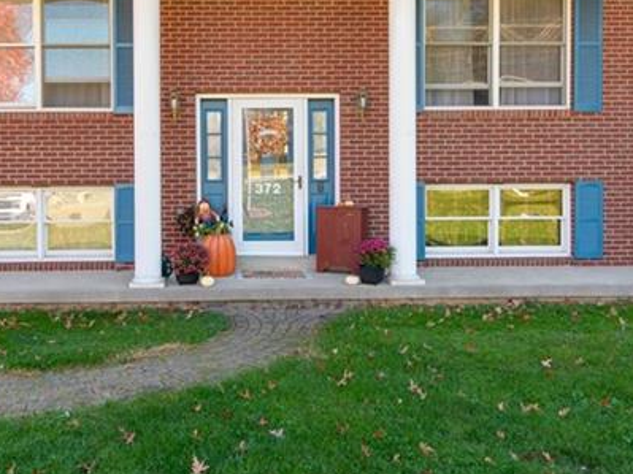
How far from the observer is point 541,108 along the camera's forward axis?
30.9ft

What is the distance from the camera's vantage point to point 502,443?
418 centimetres

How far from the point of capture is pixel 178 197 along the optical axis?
348 inches

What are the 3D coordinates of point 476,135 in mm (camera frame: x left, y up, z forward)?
(-2024, 1355, 9340)

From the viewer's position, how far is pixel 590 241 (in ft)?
31.4

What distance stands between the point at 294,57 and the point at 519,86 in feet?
9.87

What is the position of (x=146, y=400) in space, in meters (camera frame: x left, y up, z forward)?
(1.14, -1.06, 4.60)

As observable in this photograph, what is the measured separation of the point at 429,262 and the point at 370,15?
3.30m

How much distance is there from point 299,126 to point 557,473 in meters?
5.99

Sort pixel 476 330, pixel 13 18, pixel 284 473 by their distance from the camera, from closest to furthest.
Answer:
pixel 284 473
pixel 476 330
pixel 13 18

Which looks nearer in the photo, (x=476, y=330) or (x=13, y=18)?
(x=476, y=330)

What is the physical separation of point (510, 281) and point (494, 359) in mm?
2741

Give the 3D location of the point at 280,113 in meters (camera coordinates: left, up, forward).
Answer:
(0.52, 1.63, 9.01)

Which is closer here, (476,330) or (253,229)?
(476,330)

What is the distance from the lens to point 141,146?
292 inches

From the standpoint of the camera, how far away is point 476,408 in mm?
4658

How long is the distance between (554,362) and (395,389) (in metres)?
1.46

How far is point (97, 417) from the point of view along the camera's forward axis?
14.1 feet

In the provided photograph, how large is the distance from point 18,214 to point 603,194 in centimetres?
763

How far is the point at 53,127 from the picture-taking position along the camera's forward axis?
8.57m

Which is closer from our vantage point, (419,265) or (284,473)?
(284,473)

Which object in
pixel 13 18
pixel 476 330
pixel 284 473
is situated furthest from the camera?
pixel 13 18

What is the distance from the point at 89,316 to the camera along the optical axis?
7.06 m
